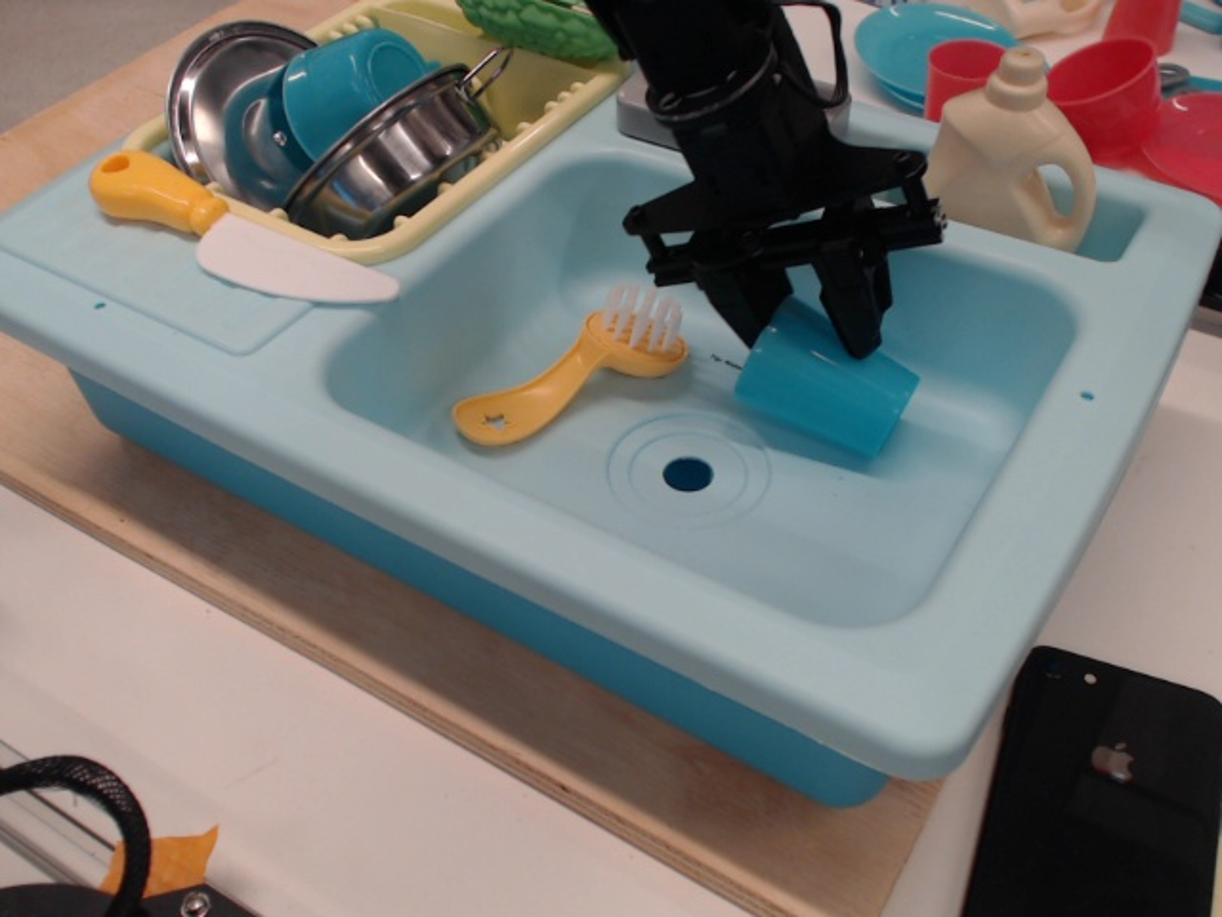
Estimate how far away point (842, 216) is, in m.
0.359
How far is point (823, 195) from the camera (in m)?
0.351
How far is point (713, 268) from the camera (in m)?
0.380
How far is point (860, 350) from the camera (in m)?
0.390
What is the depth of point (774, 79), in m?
0.343
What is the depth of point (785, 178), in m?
0.348
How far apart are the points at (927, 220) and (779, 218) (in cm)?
4.4
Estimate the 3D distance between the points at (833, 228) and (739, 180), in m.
0.034
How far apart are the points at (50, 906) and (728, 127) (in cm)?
26.6
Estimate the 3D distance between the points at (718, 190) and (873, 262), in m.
0.055
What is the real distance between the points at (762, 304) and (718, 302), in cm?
1.9
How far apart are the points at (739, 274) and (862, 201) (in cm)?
4.6
